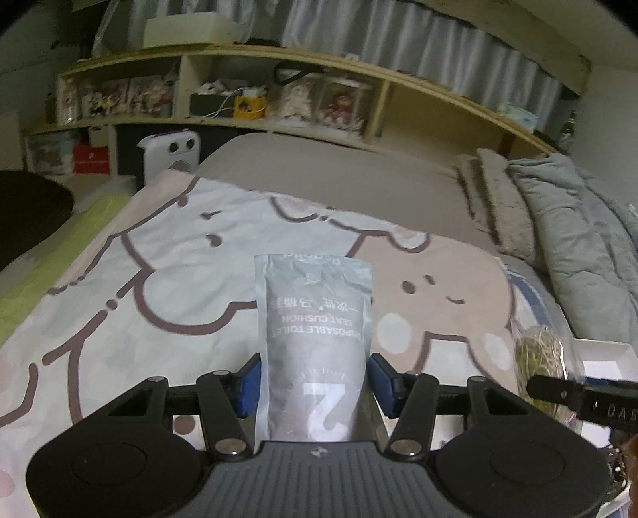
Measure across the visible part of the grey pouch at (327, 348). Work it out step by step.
True size ~ 5.4 cm
Opposite edges: (259, 348), (370, 348)
Apparent size = 370 - 259 = 111 px
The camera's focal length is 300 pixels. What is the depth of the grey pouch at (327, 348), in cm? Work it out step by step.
Depth = focal length * true size / apparent size = 300 * 5.4 / 111 = 14.6 cm
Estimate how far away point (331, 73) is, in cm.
83.7
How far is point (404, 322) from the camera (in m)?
0.36
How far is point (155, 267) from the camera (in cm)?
32.0
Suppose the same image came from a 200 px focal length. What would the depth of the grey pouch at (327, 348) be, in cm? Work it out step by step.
Depth = focal length * true size / apparent size = 200 * 5.4 / 111 = 9.7 cm
